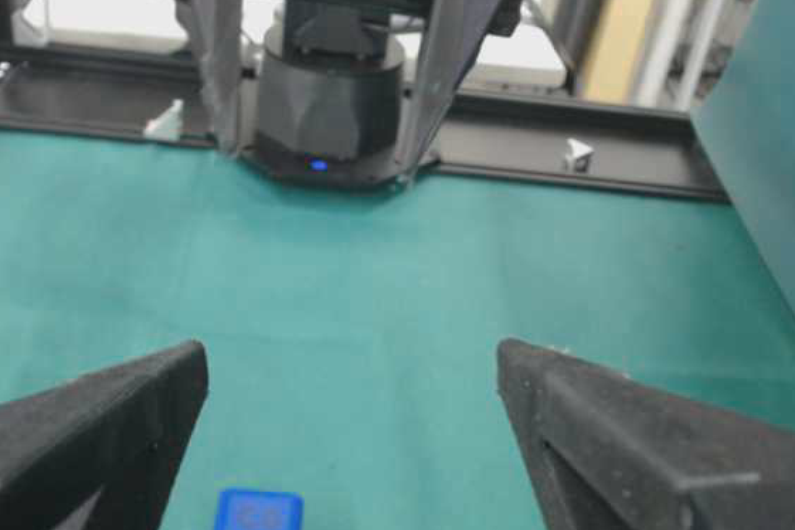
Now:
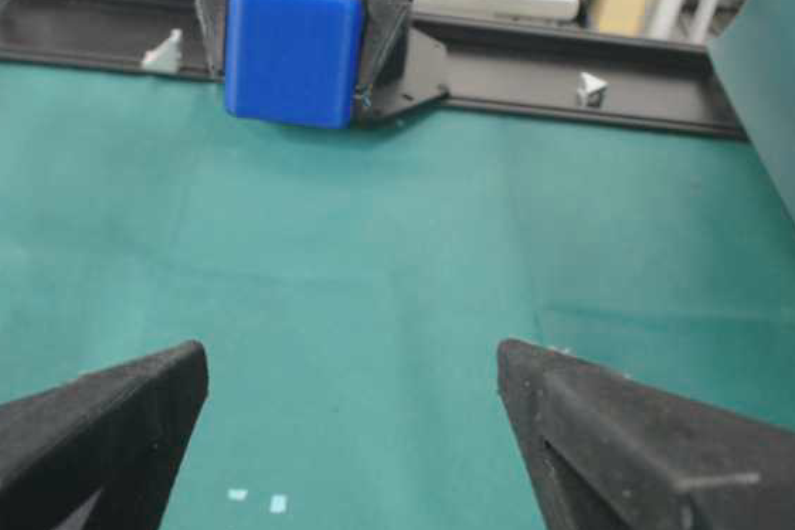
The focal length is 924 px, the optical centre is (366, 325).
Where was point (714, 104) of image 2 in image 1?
[698, 168]
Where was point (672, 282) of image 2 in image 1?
[658, 341]
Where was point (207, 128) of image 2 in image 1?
[206, 193]
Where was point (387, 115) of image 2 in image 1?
[380, 180]
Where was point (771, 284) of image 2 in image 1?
[754, 342]
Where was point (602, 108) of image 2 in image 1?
[590, 173]
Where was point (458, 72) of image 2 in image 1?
[449, 139]
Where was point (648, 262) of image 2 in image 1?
[634, 322]
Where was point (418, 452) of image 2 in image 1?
[410, 508]
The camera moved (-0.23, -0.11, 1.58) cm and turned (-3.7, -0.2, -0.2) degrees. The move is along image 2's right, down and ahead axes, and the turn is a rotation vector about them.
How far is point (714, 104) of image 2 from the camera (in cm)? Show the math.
Same point in image 1: (698, 168)
Lens distortion: small
Corrected for the turn = (698, 168) rotated by (3.7, 0.2, 0.2) degrees = (707, 107)
Shift in x = 707 - 714 = -7 px, too small to triangulate
Estimated depth ≈ 80.8 cm
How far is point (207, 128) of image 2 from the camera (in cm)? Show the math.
Same point in image 1: (206, 193)
Lens distortion: small
Corrected for the turn = (206, 193) rotated by (3.7, 0.2, 0.2) degrees = (208, 131)
Shift in y = 131 - 128 = 3 px, too small to triangulate
Estimated depth ≈ 67.9 cm
